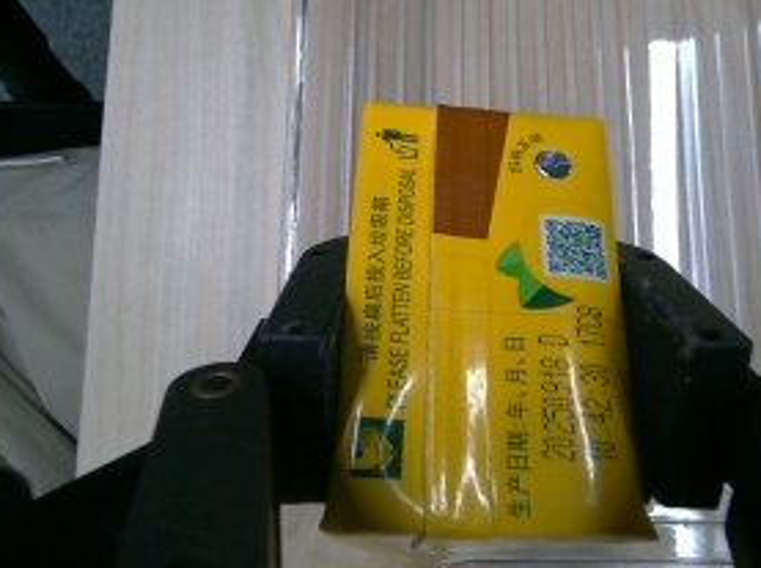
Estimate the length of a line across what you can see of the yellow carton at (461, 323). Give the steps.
Physical span ~ 3.4 cm
Edge pixels: (348, 316), (622, 335)
Span in pixels = sqrt((622 - 348)**2 + (335 - 316)**2) = 275 px
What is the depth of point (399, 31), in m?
0.220
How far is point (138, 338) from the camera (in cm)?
20.3
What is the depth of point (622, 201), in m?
0.207
